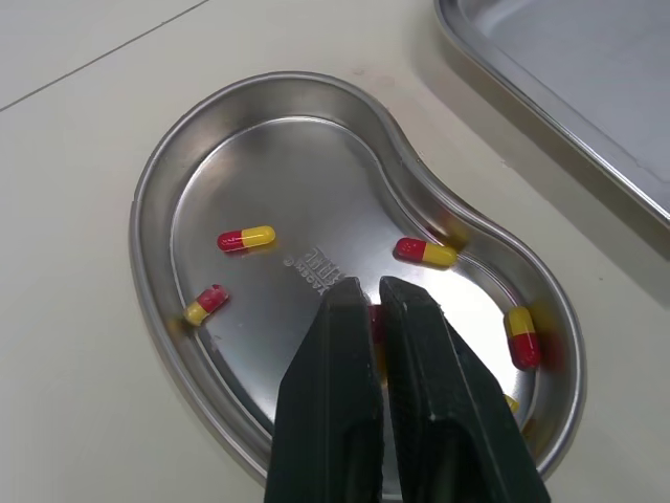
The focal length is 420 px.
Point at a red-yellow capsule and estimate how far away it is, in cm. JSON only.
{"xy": [257, 236], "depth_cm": 16.7}
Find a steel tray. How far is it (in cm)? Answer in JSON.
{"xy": [294, 152], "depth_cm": 18.3}
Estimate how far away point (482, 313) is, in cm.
14.9
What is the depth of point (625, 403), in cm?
13.8
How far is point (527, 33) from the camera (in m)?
0.20
